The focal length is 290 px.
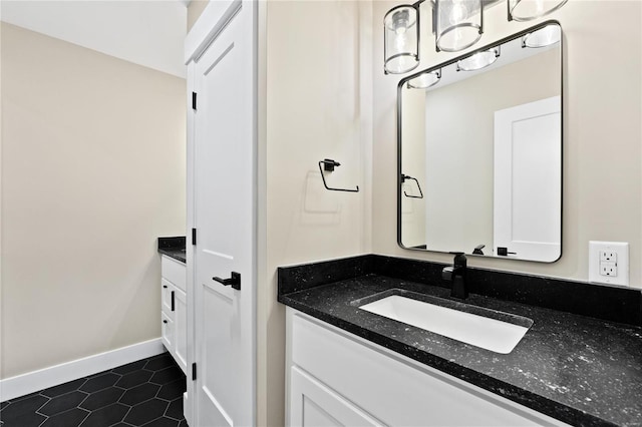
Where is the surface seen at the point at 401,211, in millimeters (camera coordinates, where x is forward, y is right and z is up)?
(1398, 386, 7)

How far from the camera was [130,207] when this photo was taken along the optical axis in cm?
240

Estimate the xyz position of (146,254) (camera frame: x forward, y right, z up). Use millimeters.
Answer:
(2488, -1480, -345)

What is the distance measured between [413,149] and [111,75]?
2418 mm

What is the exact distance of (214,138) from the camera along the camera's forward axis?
4.81ft

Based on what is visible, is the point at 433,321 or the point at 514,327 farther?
the point at 433,321

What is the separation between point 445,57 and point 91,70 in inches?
99.0

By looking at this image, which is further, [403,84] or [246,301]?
[403,84]

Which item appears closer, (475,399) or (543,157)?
(475,399)

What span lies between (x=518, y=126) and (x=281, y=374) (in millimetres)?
1286

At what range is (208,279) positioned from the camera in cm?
150

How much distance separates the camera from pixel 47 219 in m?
2.05

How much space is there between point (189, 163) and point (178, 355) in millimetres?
1385

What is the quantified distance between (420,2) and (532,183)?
2.87 feet

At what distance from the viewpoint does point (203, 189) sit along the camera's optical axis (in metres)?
1.58

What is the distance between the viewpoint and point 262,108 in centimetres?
109

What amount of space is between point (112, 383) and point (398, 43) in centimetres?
279

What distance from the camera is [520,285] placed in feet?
3.36

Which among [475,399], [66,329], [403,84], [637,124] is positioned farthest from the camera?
[66,329]

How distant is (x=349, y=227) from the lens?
1402 millimetres

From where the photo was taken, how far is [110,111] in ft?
7.54

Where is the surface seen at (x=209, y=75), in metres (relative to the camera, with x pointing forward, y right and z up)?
(1.52, -0.58, 0.72)

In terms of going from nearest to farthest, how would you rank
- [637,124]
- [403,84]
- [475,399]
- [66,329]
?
[475,399] → [637,124] → [403,84] → [66,329]
